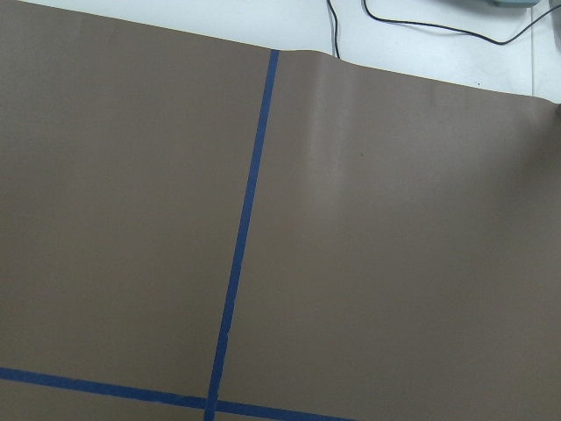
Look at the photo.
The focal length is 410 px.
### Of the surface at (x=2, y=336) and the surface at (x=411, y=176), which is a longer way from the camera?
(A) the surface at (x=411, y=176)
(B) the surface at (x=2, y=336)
A

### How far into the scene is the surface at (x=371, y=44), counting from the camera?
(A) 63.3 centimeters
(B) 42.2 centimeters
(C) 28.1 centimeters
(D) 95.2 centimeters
A

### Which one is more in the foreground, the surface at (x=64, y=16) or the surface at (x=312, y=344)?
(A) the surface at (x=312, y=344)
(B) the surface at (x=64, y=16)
A

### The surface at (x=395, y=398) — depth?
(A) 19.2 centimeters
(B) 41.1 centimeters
B

